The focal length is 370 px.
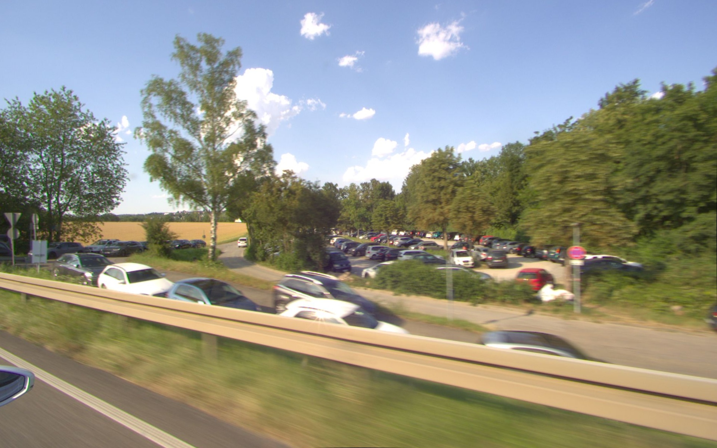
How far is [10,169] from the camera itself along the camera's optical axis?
29.8 meters

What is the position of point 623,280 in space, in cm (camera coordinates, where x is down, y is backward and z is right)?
(258, -1964, 1414)

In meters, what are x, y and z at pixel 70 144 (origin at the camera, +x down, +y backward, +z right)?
(-7.70, -33.94, -26.69)

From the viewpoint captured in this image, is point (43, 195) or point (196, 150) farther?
point (43, 195)

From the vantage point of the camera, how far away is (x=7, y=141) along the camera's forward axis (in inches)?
1186

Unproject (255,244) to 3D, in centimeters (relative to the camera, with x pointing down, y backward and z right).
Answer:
(156, -4291, -1215)

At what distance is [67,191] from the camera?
1316 inches

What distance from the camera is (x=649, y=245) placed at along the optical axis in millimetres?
28656

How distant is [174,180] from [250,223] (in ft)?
82.4

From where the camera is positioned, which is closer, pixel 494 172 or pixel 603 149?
pixel 603 149

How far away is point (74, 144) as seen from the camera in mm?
34572

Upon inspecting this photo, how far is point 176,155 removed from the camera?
25863mm

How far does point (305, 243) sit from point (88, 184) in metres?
22.8

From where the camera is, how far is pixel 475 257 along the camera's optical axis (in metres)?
40.2

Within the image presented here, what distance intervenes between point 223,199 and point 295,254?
891 cm

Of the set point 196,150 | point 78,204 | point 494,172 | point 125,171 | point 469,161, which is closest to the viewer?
point 196,150

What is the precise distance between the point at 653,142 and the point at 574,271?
14.2 metres

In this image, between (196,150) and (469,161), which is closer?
(196,150)

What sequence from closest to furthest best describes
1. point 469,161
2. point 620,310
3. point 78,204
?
point 620,310 < point 78,204 < point 469,161

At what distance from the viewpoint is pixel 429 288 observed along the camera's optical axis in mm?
21634

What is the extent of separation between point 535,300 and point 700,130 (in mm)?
19582

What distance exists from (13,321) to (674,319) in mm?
22624

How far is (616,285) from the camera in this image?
64.2ft
